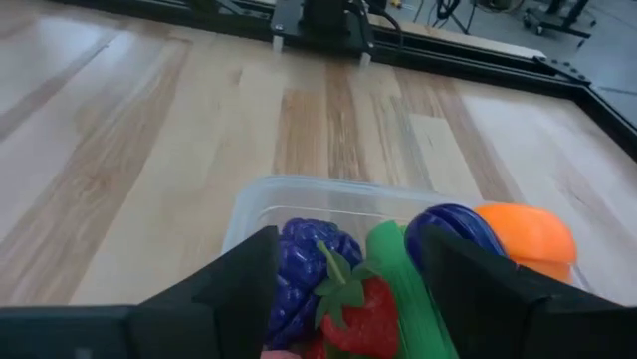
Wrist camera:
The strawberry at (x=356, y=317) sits 1.4 in from the gripper's fingertips.
